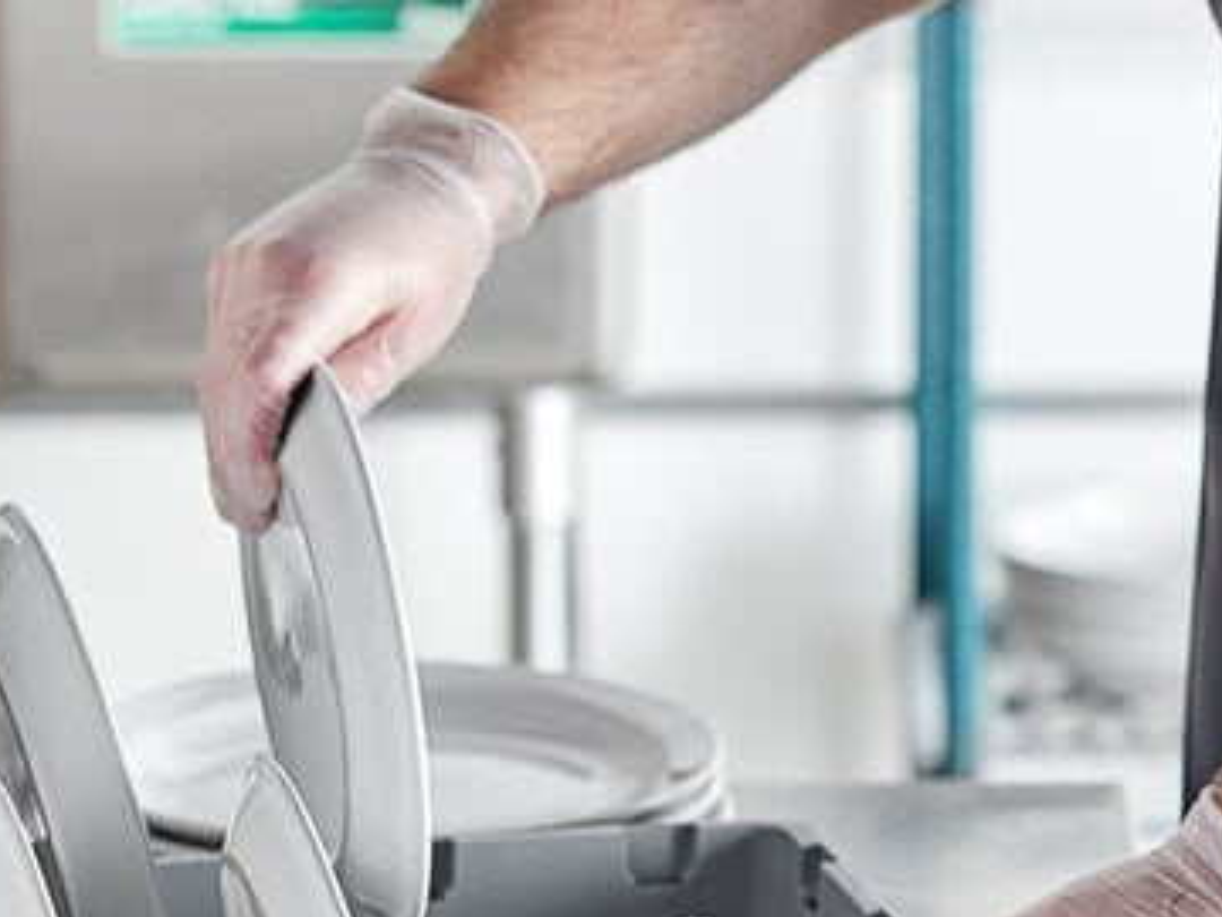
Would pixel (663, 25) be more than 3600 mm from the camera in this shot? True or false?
False
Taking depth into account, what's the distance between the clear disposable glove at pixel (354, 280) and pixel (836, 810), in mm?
~392 mm
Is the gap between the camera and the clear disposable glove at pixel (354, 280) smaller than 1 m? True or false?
False
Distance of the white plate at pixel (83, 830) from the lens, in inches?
~85.3 in
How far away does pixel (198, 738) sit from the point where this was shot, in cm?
~265.9 cm
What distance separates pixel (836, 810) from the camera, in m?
~2.695 m
